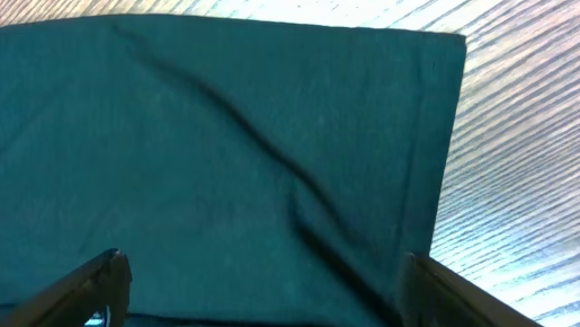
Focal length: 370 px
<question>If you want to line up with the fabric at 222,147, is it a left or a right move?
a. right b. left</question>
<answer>b</answer>
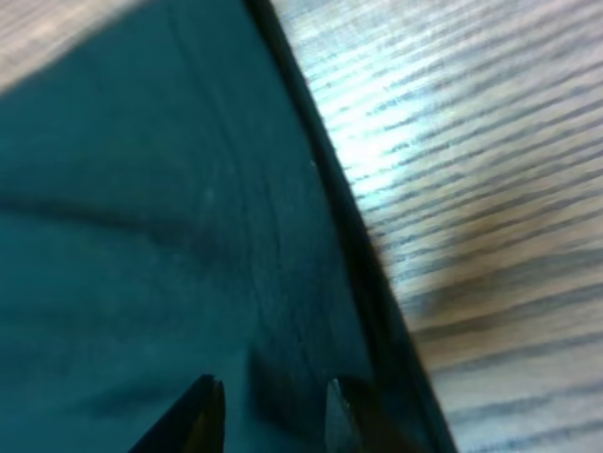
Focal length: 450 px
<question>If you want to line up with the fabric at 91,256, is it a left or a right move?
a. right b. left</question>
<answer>b</answer>
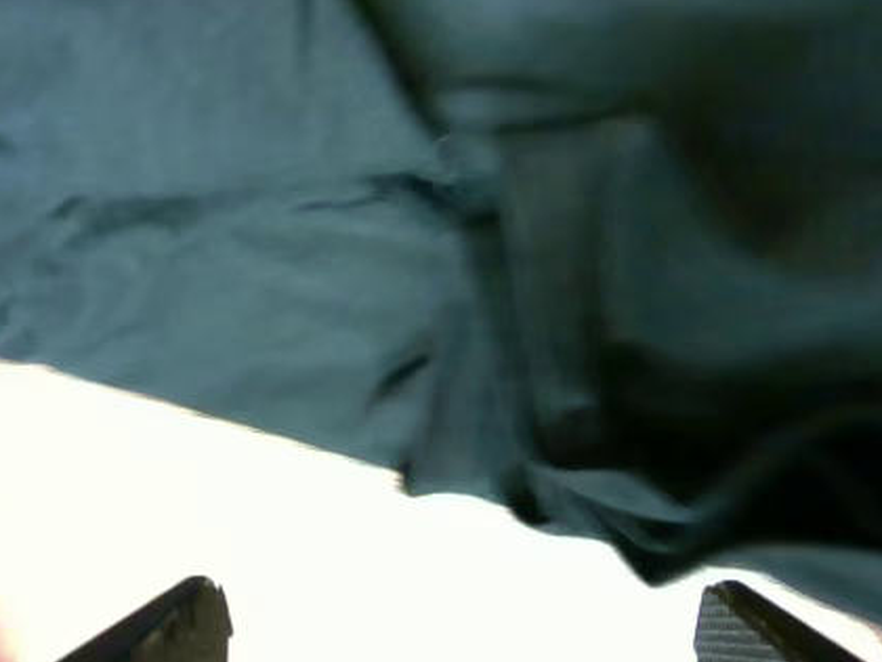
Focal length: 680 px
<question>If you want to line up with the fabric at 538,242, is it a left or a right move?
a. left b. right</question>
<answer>b</answer>
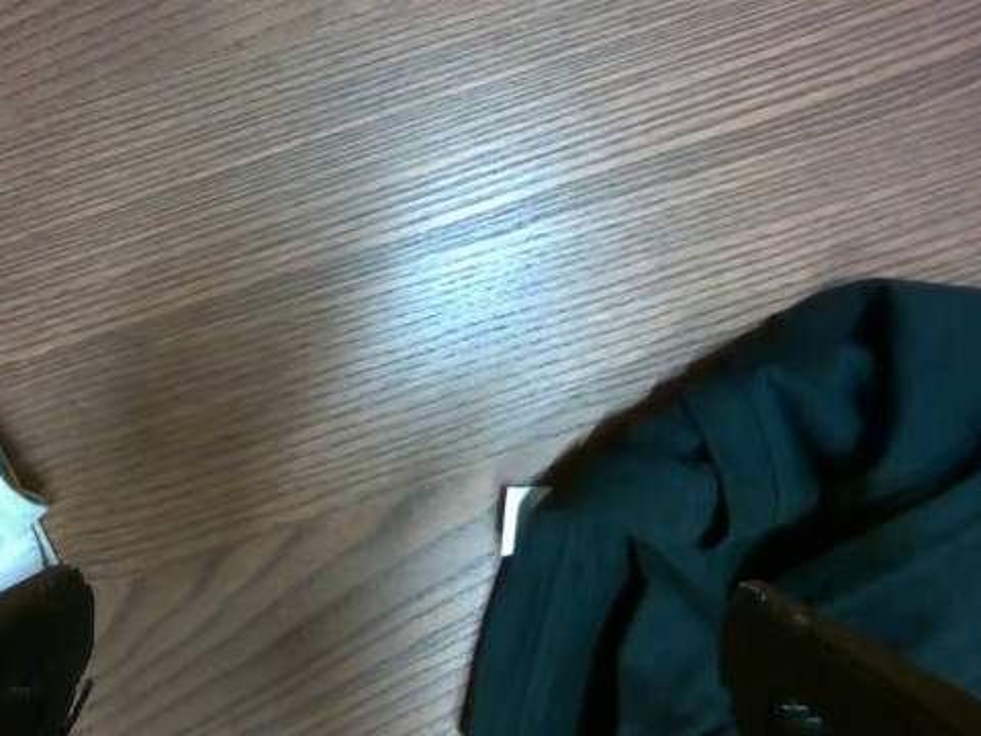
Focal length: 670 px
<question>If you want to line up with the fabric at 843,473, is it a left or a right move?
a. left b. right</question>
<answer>b</answer>
